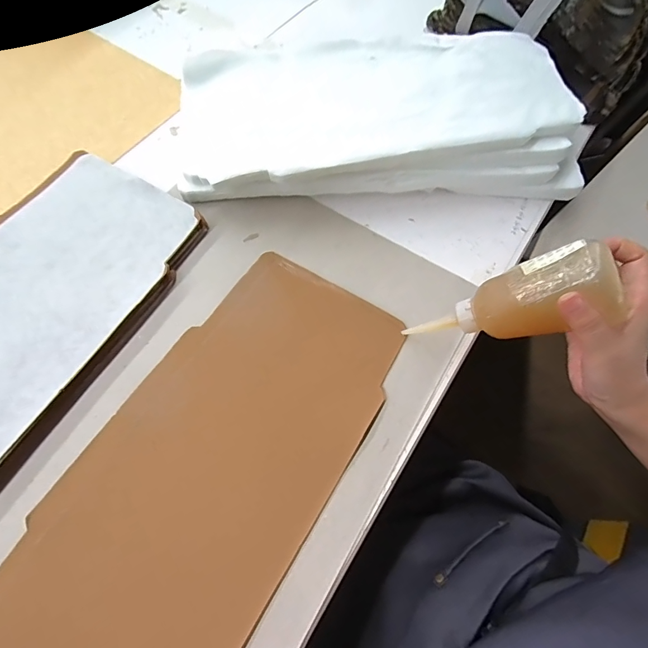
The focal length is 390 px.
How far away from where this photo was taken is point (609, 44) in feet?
1.528

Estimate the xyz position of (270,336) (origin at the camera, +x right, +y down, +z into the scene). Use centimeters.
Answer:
(-5.2, 1.2, 37.7)

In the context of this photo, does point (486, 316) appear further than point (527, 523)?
No

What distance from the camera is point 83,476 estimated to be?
1.059ft

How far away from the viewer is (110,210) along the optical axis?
41.0cm

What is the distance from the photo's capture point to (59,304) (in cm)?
36.9

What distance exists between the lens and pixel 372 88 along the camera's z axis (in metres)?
0.447

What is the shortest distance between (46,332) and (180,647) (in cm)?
28.1

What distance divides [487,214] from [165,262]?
1.194 ft

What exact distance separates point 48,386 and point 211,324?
147 millimetres

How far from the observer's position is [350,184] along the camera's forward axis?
43.4cm

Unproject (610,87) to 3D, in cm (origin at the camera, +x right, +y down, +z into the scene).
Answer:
(37.1, -30.6, 50.9)

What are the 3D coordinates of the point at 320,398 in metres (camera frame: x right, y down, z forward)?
(-0.003, 0.068, 0.356)

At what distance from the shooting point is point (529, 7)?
19.49 inches

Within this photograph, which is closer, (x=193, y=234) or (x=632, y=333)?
(x=632, y=333)

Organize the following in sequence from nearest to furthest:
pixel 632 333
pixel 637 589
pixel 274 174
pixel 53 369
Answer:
pixel 637 589, pixel 632 333, pixel 53 369, pixel 274 174

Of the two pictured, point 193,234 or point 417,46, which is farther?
point 417,46

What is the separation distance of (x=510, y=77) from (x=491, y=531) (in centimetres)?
49.4

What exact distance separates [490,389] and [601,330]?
0.482 m

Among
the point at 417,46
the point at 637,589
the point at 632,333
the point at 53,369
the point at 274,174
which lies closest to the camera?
the point at 637,589

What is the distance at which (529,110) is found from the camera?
428 mm

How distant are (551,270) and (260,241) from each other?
0.924 ft

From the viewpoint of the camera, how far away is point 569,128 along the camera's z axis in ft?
1.416
